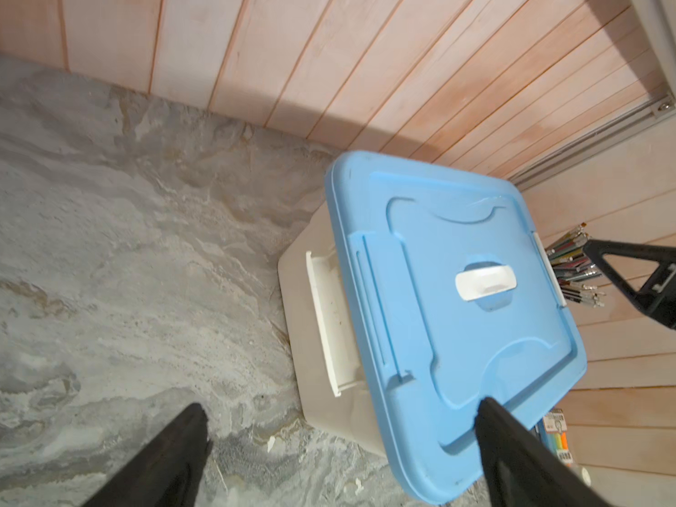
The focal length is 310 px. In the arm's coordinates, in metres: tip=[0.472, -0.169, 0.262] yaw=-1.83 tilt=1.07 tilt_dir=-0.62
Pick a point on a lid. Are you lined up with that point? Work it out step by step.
Lid: pixel (463, 339)
Going straight down, the gripper lands at: (186, 422)
Error right in the image ~ 0.170 m
Error up in the image ~ 0.054 m
Image right, in the arm's axes = (cos(yaw), sin(yaw)) = (cos(-1.83), sin(-1.83)) = (-0.256, -0.967)
Image up, in the arm's axes = (-sin(yaw), cos(yaw)) = (0.967, -0.256)
Move = error right * image right + error up * image up = 0.170 * (-0.256, -0.967) + 0.054 * (0.967, -0.256) = (0.009, -0.178) m
Target = tip + move = (0.472, -0.169) + (0.009, -0.178) = (0.481, -0.347) m
Length of the move = sqrt(0.009**2 + (-0.178)**2) = 0.178 m
Lined up (within 0.02 m)? 0.178 >= 0.02, so no
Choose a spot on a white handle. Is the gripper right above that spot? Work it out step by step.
White handle: pixel (481, 282)
Going straight down, the gripper lands at: (186, 422)
Error right in the image ~ 0.211 m
Error up in the image ~ 0.110 m
Image right, in the arm's axes = (cos(yaw), sin(yaw)) = (cos(-1.83), sin(-1.83)) = (-0.256, -0.967)
Image up, in the arm's axes = (-sin(yaw), cos(yaw)) = (0.967, -0.256)
Move = error right * image right + error up * image up = 0.211 * (-0.256, -0.967) + 0.110 * (0.967, -0.256) = (0.052, -0.232) m
Target = tip + move = (0.472, -0.169) + (0.052, -0.232) = (0.524, -0.401) m
Length of the move = sqrt(0.052**2 + (-0.232)**2) = 0.238 m
Lined up (within 0.02 m)? 0.238 >= 0.02, so no
